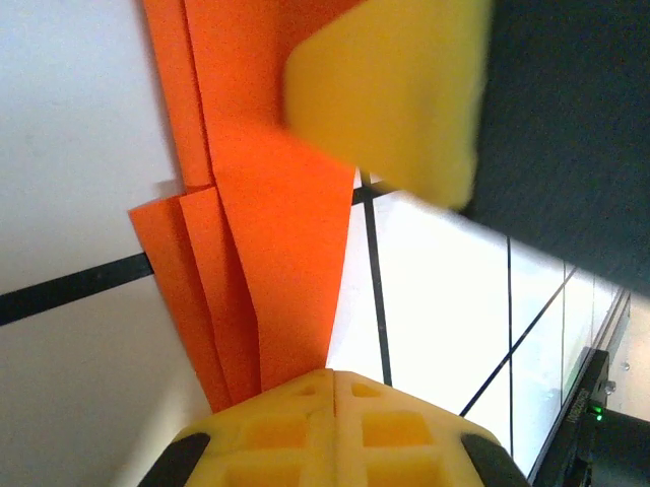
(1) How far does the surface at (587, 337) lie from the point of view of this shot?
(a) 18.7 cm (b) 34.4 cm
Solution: (b) 34.4 cm
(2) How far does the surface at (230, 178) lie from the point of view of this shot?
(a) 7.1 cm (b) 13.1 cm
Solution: (a) 7.1 cm
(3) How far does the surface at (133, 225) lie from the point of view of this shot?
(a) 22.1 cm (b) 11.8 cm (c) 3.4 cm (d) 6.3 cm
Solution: (d) 6.3 cm
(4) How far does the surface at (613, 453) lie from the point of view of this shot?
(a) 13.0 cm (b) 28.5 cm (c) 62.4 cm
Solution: (b) 28.5 cm
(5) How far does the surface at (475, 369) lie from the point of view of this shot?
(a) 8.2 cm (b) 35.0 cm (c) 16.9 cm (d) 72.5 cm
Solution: (c) 16.9 cm
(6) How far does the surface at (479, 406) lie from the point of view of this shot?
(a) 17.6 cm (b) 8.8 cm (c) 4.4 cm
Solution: (a) 17.6 cm
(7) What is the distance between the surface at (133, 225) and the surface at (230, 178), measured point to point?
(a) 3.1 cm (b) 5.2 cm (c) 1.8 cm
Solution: (c) 1.8 cm
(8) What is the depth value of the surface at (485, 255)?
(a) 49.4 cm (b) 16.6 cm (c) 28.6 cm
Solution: (b) 16.6 cm
